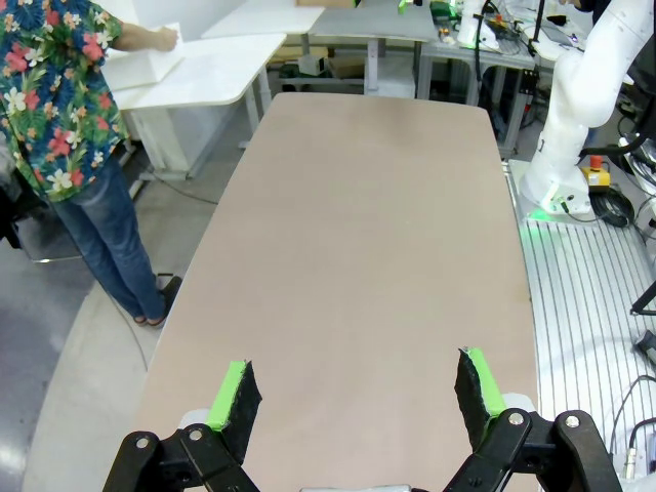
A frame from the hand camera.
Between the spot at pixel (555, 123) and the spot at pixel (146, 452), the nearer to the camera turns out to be the spot at pixel (146, 452).
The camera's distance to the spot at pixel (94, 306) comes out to 168.6 cm.
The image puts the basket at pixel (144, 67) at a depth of 112.5 cm.
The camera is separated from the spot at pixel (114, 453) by 121.8 cm.
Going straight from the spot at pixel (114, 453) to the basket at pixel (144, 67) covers 154.4 cm.
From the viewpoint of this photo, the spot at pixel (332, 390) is 50.3 cm away.
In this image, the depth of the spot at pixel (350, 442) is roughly 45.5 cm.
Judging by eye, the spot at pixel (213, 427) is 9.4 cm from the camera.
